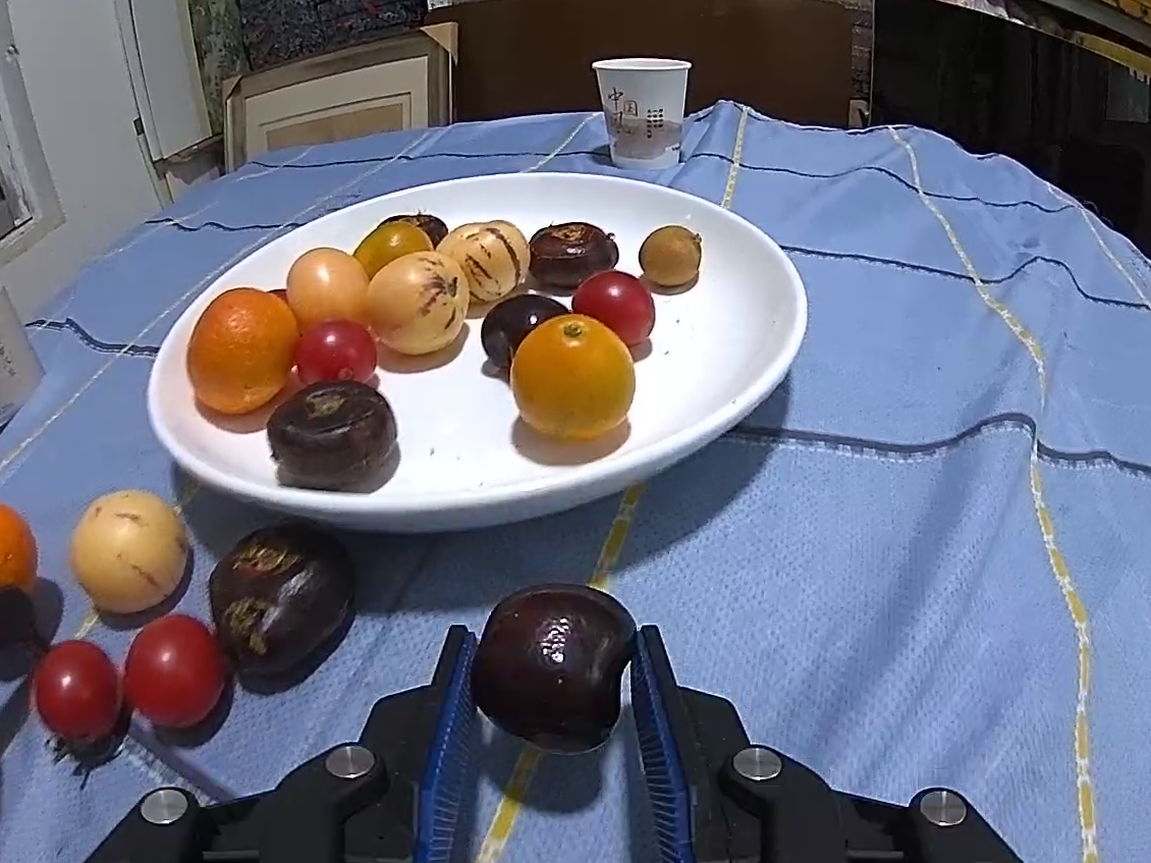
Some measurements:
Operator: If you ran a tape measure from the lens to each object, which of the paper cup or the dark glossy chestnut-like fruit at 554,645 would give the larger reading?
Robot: the paper cup
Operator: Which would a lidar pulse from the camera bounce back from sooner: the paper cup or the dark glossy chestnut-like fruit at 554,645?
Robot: the dark glossy chestnut-like fruit
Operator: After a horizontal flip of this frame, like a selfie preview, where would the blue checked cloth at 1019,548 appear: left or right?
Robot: left
